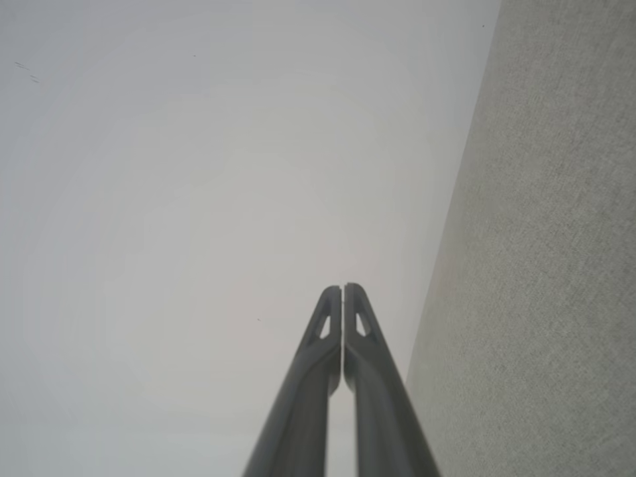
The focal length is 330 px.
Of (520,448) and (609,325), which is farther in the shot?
(520,448)

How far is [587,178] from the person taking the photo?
164 millimetres

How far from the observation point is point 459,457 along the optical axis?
31.6 centimetres

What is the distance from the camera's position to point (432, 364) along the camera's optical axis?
1.377 feet

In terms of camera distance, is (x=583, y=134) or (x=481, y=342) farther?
(x=481, y=342)

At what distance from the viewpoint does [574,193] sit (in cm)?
17.4

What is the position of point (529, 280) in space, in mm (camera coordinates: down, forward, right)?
(28, 212, 142)

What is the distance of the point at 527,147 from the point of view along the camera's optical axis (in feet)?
0.724

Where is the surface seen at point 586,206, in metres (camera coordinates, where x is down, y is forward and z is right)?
(-0.017, 0.165, 0.143)

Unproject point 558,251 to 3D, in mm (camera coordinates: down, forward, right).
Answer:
(8, 185, 142)

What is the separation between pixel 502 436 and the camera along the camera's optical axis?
23.9cm

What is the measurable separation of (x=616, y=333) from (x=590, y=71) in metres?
0.137

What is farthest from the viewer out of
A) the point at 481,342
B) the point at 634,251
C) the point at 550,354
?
the point at 481,342

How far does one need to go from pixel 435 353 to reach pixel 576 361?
25.4 centimetres

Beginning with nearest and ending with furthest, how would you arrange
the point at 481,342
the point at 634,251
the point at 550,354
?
the point at 634,251
the point at 550,354
the point at 481,342

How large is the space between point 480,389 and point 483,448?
0.048 metres

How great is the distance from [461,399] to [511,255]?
167mm

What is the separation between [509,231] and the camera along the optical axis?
23.9 cm

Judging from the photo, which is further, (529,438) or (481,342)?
(481,342)

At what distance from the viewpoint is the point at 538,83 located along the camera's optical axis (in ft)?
0.695

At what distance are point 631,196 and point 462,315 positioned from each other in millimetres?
207

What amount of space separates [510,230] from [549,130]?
0.074 m

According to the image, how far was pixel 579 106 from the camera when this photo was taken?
0.172m
